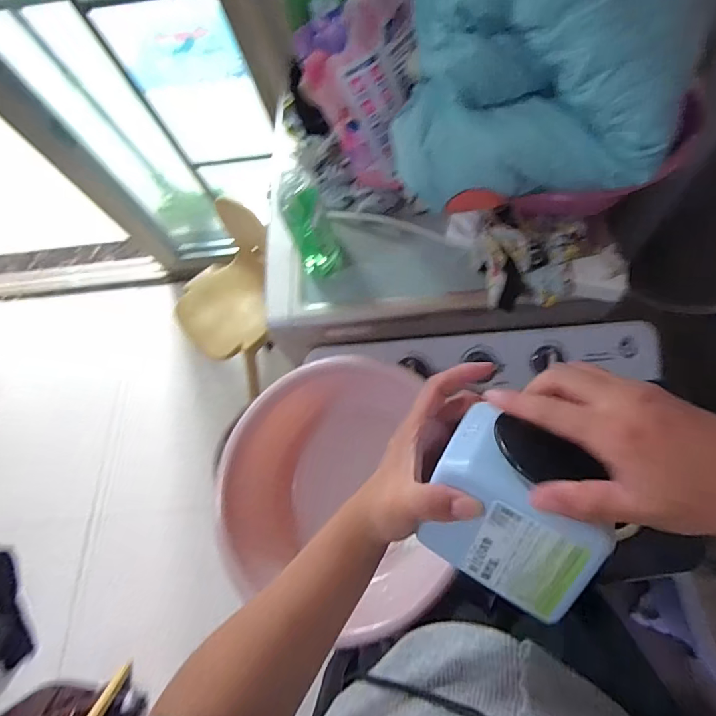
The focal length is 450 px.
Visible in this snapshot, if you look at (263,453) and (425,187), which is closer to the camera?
(425,187)

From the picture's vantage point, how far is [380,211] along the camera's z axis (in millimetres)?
716

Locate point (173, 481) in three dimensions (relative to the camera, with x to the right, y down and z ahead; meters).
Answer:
(-0.610, 0.402, 1.650)

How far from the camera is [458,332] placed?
74.3 centimetres

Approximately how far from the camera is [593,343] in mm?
687

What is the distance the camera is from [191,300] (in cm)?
137.1

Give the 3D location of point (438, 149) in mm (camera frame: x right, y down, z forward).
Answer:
(96, -249, 498)

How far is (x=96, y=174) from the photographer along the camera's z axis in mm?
1424

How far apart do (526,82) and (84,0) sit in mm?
903

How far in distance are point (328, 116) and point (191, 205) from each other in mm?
1239

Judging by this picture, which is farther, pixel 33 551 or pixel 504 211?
pixel 33 551

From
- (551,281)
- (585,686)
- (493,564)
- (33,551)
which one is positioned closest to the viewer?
(493,564)

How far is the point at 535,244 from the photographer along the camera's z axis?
23.60 inches

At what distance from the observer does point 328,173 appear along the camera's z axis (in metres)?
0.73

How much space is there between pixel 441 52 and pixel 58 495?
1651 mm

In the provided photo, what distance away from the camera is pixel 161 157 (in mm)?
1491

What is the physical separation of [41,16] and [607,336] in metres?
1.34

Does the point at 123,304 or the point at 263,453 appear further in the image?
the point at 123,304

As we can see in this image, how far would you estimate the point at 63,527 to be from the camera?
1.49 meters

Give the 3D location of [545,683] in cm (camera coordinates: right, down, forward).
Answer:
(12.9, 21.7, 32.0)

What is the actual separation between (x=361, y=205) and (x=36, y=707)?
1501 mm

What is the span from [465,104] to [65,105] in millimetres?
1158

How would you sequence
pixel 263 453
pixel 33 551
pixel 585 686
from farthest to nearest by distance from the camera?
pixel 33 551, pixel 263 453, pixel 585 686
